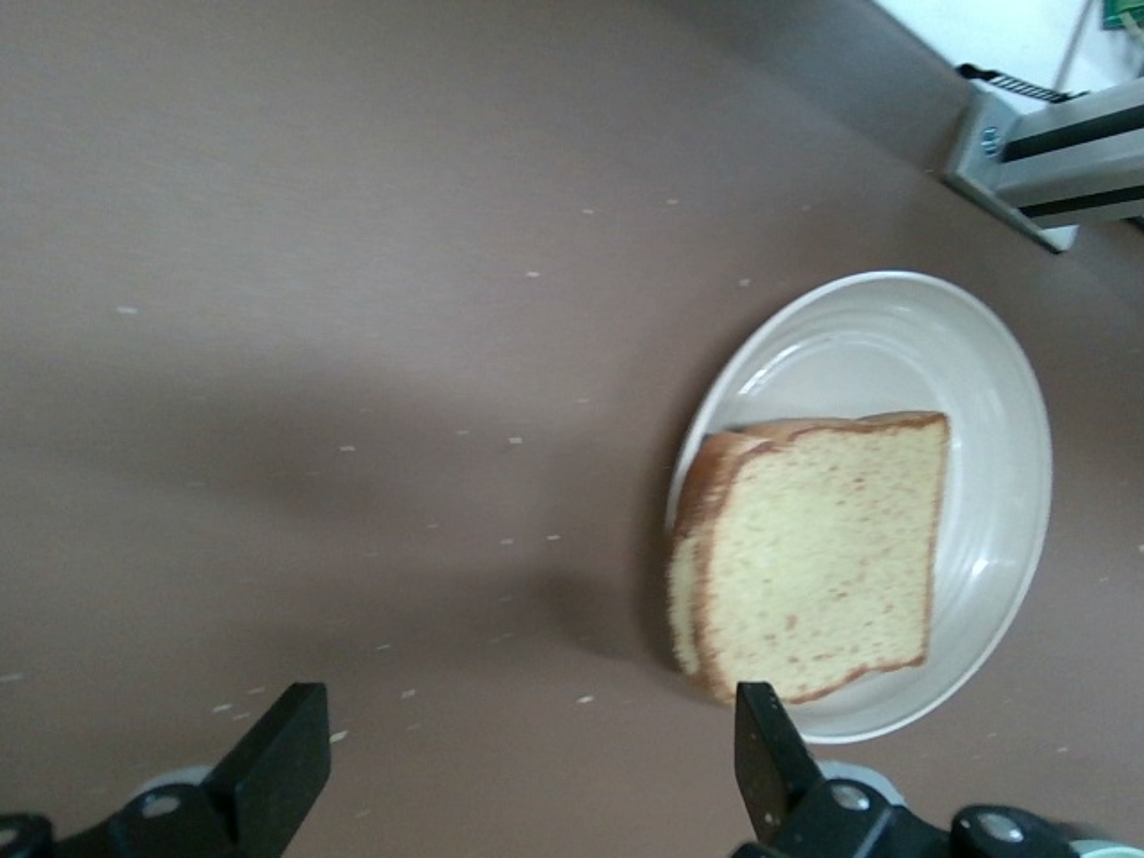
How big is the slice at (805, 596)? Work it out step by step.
Physical size: about 10.6 cm
Edge pixels: (803, 701), (811, 421)
Size in the image = sqrt((811 - 803)^2 + (701 - 421)^2) = 280 px
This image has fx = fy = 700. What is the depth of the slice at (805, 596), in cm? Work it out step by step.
Distance from the camera = focal length * physical size / size in the image = 700 * 10.6 / 280 = 26.5 cm
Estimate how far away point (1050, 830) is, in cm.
9.6
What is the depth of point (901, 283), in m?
0.279
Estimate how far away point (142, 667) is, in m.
0.220
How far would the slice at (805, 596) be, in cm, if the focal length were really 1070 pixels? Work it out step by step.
Distance from the camera = focal length * physical size / size in the image = 1070 * 10.6 / 280 = 40.5 cm
